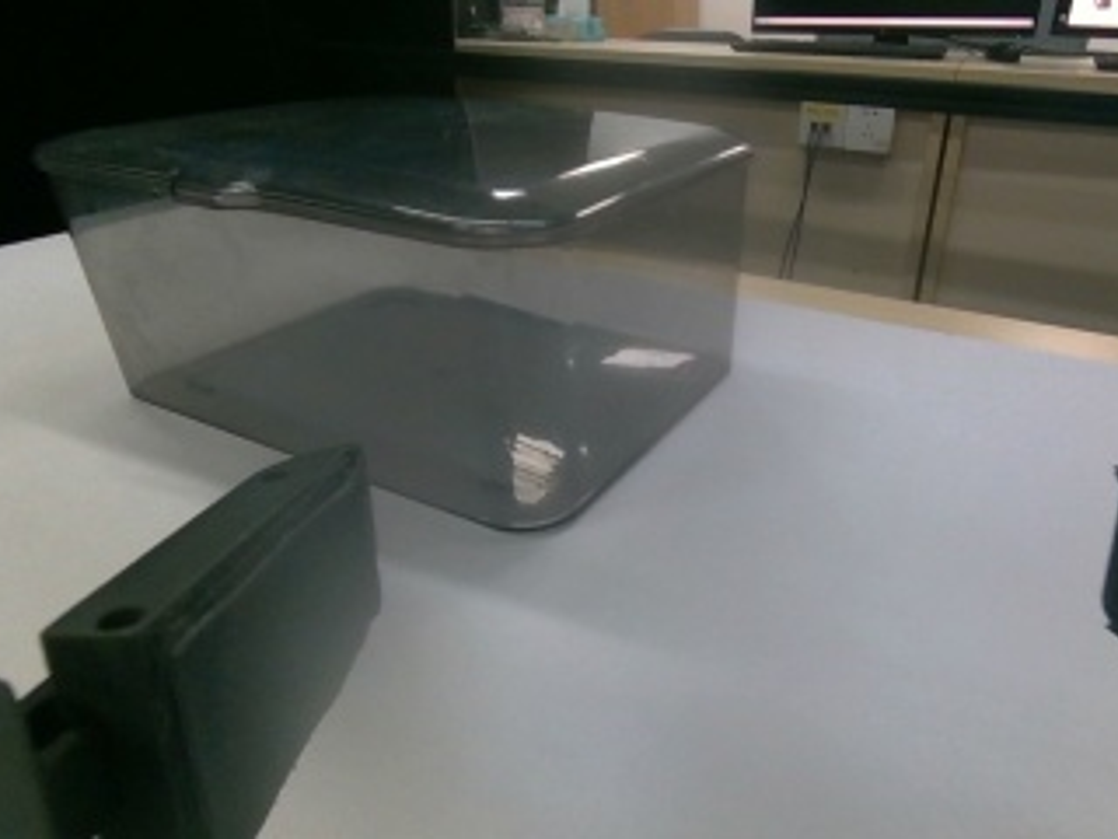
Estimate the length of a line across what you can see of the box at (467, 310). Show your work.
Physical size ≈ 25.4 cm
Edge pixels: (88, 275), (732, 336)
Size in pixels = √((732 − 88)² + (336 − 275)²) = 647 px
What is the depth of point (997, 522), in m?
0.252
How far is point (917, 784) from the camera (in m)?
0.167
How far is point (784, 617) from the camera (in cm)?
21.2
